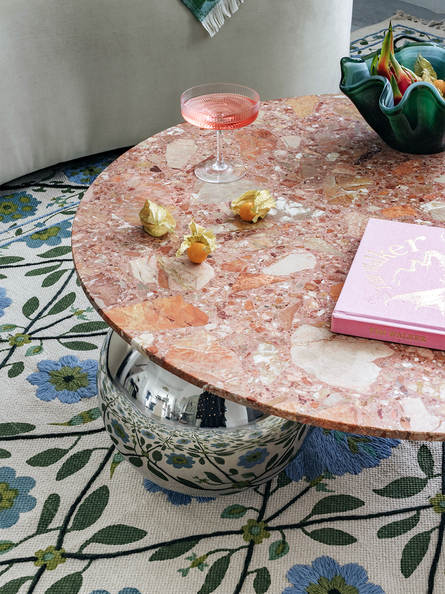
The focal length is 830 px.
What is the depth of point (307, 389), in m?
0.88
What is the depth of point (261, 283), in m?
1.00
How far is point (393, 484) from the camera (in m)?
1.20
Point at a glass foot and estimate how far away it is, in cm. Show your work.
Pixel: (219, 174)
Edges: (195, 171), (245, 172)
Apparent size = √((245 − 195)² + (172 − 171)²) = 50 px
Physical size ≈ 7.2 cm
Depth = focal length × physical size / apparent size = 830 × 7.2 / 50 = 119.5 cm
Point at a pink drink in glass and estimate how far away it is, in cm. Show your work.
Pixel: (220, 111)
Edges: (181, 111), (257, 110)
Apparent size = √((257 − 181)² + (111 − 110)²) = 76 px
Physical size ≈ 10.7 cm
Depth = focal length × physical size / apparent size = 830 × 10.7 / 76 = 116.9 cm
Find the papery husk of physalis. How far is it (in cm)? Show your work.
Pixel: (258, 202)
Edges: (230, 205), (275, 202)
Apparent size = √((275 − 230)² + (205 − 202)²) = 45 px
Physical size ≈ 5.9 cm
Depth = focal length × physical size / apparent size = 830 × 5.9 / 45 = 108.8 cm
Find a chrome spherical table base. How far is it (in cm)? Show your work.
Pixel: (188, 428)
Edges: (97, 383), (277, 472)
Apparent size = √((277 − 97)² + (472 − 383)²) = 201 px
Physical size ≈ 25.3 cm
Depth = focal length × physical size / apparent size = 830 × 25.3 / 201 = 104.5 cm
